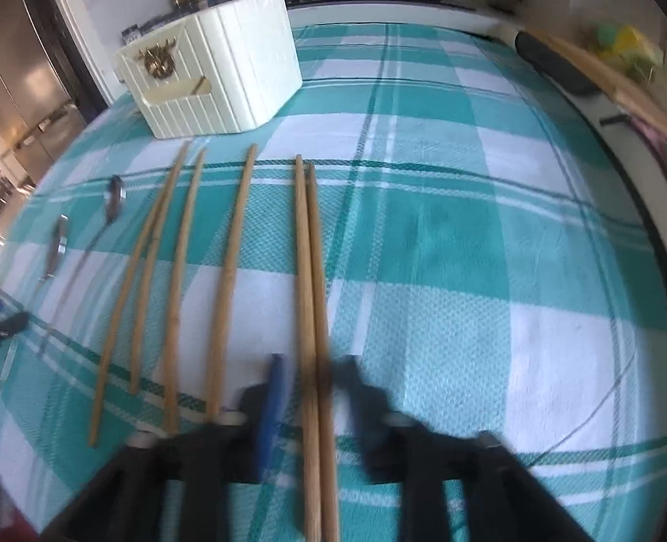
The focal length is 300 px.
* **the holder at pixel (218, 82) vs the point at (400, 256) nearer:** the point at (400, 256)
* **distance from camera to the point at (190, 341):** 140 millimetres
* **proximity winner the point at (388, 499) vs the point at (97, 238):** the point at (388, 499)
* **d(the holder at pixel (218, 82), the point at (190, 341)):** 206 millimetres
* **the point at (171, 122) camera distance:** 245 millimetres
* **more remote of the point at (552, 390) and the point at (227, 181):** the point at (227, 181)
